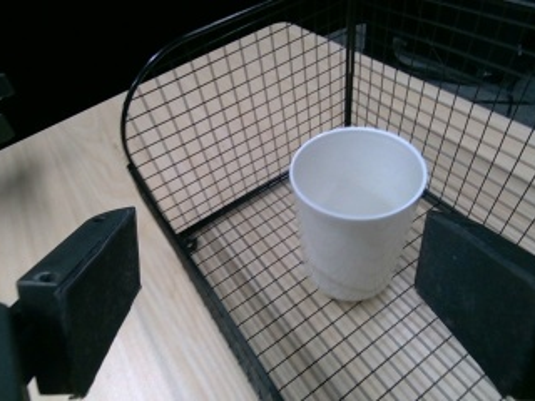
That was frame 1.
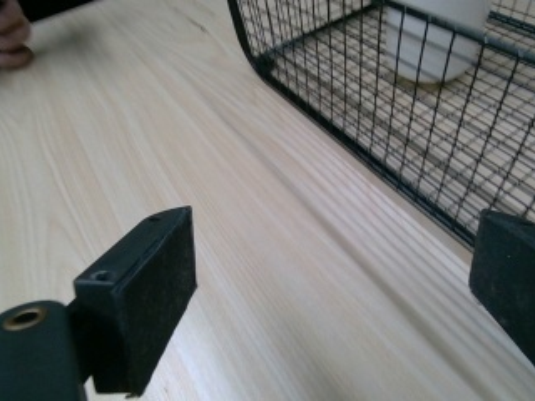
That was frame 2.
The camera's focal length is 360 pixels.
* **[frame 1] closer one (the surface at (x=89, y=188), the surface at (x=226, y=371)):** The surface at (x=226, y=371).
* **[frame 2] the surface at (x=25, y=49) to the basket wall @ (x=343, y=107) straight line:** 0.351 metres.
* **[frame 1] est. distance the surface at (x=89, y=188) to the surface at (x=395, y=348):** 0.337 metres.
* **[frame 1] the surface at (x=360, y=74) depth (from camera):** 0.467 metres.
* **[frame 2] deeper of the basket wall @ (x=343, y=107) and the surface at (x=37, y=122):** The surface at (x=37, y=122).
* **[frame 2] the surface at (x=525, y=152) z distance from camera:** 0.214 metres.
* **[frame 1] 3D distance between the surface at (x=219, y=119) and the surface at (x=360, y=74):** 0.186 metres.
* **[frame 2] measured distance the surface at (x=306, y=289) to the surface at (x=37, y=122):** 0.288 metres.
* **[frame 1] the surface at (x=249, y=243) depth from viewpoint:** 0.316 metres.
